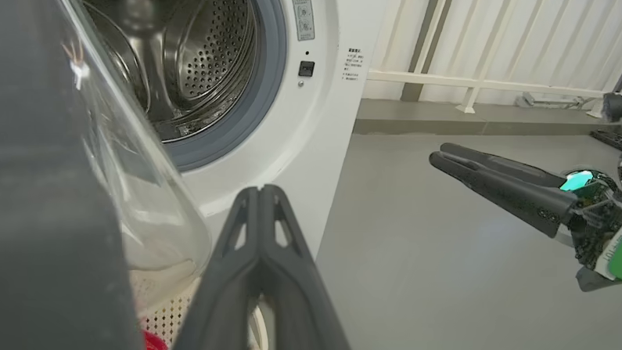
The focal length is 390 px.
Q1. I need the actual distance from pixel <276, 7> to pixel <277, 30>, not the on-screen one. (in meters)
A1. 0.03 meters.

Q2. Pixel <417, 125> is less than 0.6 meters from camera, true?
A2. No.

Q3. Which one is farther, camera-wise: pixel <541, 65> or pixel <276, 7>?
A3. Pixel <541, 65>.

Q4. Judging from the image, how far is pixel <444, 27> from pixel <312, 168> (meters)?
A4. 1.19 meters.

